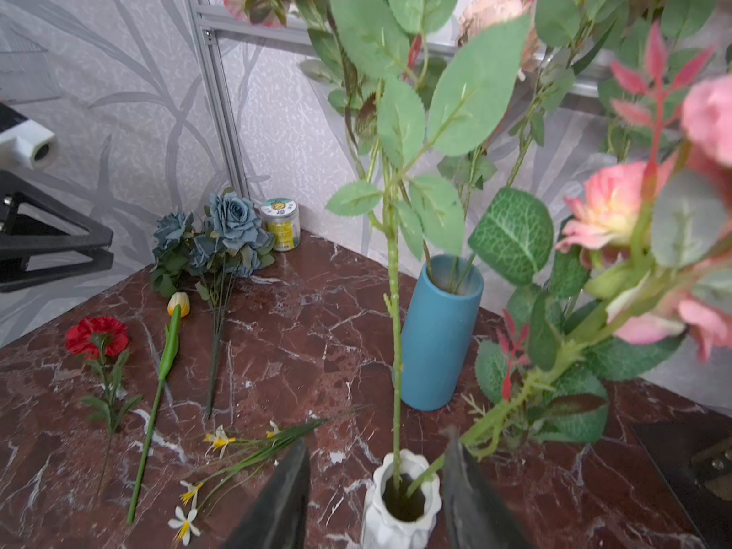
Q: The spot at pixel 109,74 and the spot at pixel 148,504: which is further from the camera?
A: The spot at pixel 109,74.
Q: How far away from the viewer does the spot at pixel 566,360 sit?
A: About 14.3 cm.
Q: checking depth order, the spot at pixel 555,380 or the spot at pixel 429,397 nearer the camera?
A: The spot at pixel 555,380.
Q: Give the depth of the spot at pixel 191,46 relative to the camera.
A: About 65.6 cm.
